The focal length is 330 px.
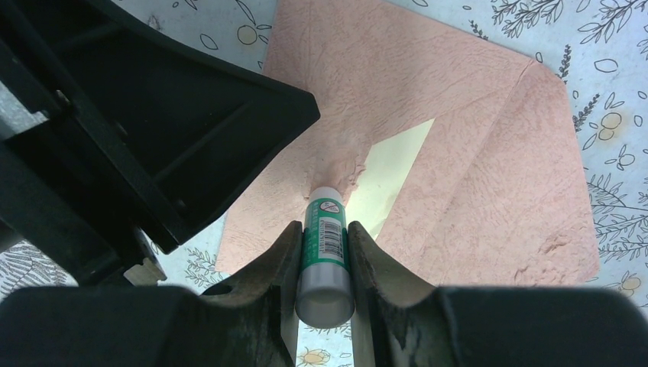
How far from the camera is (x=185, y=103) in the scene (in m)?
0.106

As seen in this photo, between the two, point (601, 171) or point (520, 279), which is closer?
point (601, 171)

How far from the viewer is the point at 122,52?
0.298ft

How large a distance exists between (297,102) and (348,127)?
1.21 inches

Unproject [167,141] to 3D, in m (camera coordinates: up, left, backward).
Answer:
(0.015, 0.051, -0.106)

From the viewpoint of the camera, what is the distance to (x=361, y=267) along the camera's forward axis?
9.1 centimetres

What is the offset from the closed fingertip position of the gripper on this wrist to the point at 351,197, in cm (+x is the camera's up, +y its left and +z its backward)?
(1.3, -1.4, -2.5)

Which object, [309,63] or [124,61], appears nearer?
[124,61]

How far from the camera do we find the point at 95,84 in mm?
88

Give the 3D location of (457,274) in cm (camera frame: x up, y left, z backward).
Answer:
(-5.1, -7.7, -19.4)

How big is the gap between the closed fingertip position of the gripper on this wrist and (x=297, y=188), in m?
0.033

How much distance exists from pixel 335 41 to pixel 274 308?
115 mm

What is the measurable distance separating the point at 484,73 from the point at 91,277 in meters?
0.160

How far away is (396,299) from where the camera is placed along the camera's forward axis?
6.3 cm

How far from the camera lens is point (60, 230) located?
0.074 meters

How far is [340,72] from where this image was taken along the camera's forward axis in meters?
0.147

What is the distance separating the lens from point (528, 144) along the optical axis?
0.157 metres

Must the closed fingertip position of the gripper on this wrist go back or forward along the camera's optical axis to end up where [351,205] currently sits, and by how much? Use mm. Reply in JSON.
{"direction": "forward", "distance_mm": 27}

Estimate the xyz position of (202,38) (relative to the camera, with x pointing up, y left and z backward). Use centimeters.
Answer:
(6.5, 5.5, -14.4)

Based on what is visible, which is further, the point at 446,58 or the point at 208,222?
the point at 446,58

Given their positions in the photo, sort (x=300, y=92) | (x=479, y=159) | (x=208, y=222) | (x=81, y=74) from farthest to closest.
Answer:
(x=479, y=159) > (x=300, y=92) > (x=208, y=222) > (x=81, y=74)

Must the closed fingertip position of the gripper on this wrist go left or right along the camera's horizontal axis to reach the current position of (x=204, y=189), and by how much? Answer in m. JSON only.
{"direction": "left", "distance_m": 0.043}

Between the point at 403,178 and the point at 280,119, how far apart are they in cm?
7.1

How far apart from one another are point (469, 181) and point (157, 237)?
0.143 meters

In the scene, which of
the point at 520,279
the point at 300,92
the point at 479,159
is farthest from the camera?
the point at 520,279

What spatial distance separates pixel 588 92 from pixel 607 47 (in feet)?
0.063

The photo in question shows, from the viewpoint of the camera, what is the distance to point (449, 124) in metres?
0.156
